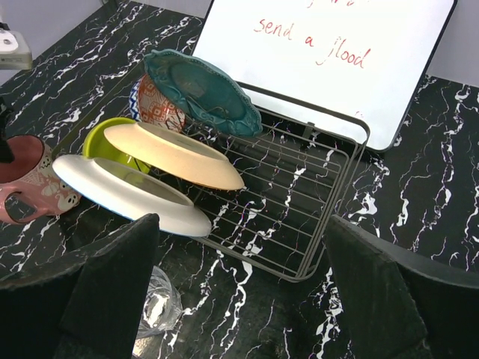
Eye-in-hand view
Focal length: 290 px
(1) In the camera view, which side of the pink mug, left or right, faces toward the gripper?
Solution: right
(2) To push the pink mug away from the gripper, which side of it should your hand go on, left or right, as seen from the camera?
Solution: right
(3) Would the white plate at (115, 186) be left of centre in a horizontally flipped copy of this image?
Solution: no
